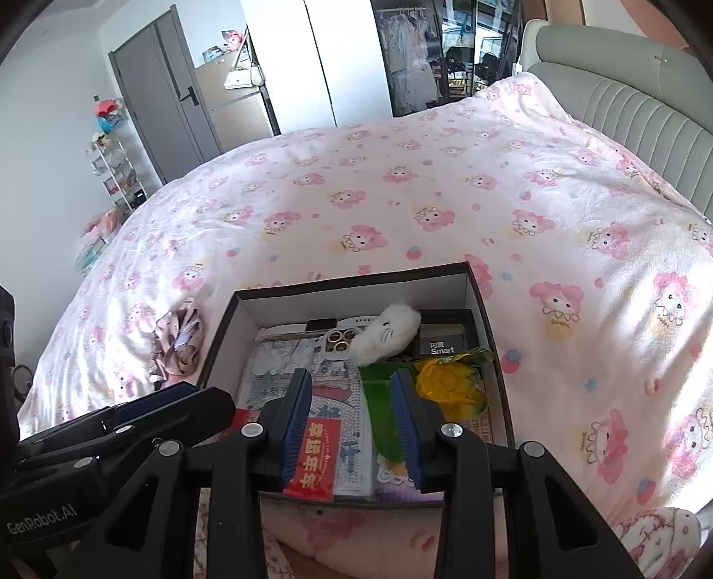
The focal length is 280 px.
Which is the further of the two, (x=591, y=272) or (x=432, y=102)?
(x=432, y=102)

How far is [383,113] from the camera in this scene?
1.65 metres

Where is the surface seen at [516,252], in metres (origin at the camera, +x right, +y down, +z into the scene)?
(0.269, -0.064, 0.419)

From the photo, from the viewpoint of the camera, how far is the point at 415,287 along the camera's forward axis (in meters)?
0.33

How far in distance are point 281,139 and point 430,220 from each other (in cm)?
81.5

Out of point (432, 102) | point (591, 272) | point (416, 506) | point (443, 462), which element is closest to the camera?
point (443, 462)

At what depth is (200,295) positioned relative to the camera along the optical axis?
495 millimetres

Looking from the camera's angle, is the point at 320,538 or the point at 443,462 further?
the point at 320,538

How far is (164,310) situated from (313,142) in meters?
0.79

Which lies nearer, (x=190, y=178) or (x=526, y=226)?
(x=526, y=226)

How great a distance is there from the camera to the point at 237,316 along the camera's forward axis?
353mm

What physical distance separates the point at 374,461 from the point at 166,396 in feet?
0.64

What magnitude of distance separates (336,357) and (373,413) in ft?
0.27

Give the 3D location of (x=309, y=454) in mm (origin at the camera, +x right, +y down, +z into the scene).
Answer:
(-47, 165, 247)

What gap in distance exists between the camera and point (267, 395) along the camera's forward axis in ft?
1.02

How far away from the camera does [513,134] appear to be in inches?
26.92

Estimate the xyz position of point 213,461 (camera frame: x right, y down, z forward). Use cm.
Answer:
(-4.1, 4.9, 6.3)

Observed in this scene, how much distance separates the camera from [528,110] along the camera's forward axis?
2.437 feet

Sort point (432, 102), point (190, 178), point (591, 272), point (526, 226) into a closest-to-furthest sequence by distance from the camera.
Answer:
point (591, 272), point (526, 226), point (190, 178), point (432, 102)

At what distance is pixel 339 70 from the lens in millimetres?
1427

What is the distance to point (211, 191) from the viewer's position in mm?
858

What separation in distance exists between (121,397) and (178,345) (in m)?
0.17

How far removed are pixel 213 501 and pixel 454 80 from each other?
218.6cm
